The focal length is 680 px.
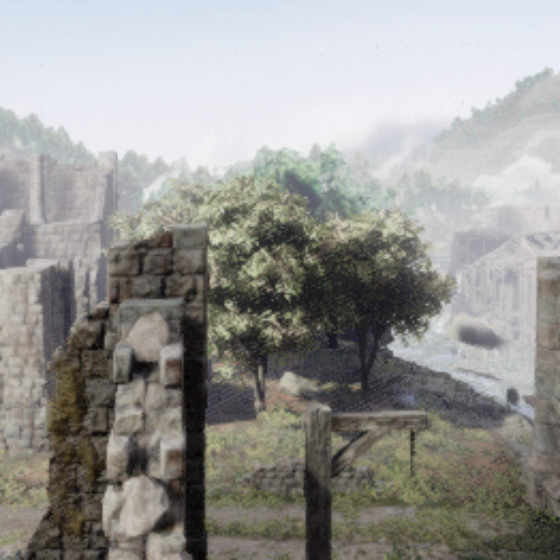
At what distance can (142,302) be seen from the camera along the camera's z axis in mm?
8553

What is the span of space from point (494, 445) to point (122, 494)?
18998mm

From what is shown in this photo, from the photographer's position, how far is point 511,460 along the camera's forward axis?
21.9 meters

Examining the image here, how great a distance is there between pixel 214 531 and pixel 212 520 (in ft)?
1.27

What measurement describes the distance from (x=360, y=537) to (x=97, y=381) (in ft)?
28.6

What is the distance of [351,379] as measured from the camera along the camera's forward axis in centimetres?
3475

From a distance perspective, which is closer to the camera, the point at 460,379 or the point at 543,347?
the point at 543,347

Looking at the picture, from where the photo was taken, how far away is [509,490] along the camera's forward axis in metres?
18.6

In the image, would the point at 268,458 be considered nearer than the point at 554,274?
No

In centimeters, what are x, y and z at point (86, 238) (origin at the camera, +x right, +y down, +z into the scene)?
(-1187, -248, 4042)

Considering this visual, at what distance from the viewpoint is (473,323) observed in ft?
185

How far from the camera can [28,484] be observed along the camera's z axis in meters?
18.7

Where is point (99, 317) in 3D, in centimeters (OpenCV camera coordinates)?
(-255, 53, 932)

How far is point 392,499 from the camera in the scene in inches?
717

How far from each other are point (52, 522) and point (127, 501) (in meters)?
3.49

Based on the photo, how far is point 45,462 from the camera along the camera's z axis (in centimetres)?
2017

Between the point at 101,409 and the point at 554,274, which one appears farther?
the point at 554,274

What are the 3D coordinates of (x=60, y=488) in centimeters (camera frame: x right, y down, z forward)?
(-315, 298, 947)

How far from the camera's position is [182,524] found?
6811 mm

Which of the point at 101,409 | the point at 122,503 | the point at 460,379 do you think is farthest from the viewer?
the point at 460,379

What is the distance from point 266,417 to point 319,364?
14004mm

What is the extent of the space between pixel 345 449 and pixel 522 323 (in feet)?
227

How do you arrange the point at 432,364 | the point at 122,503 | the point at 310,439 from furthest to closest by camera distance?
the point at 432,364, the point at 310,439, the point at 122,503
